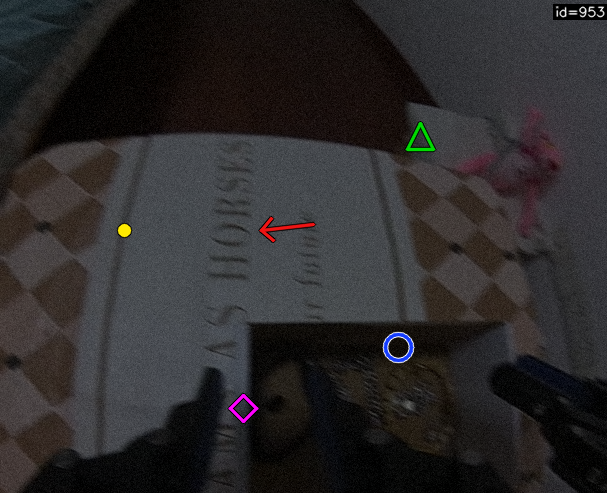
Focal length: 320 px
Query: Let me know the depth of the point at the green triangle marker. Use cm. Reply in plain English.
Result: The camera is 78.4 centimetres from the point at the green triangle marker.
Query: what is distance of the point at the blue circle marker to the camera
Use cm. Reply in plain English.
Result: Around 21.8 centimetres.
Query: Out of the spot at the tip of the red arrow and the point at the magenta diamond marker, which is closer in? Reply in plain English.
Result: The point at the magenta diamond marker, by the look of it.
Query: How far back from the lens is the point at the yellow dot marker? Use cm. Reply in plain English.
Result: Estimated at 22.4 centimetres.
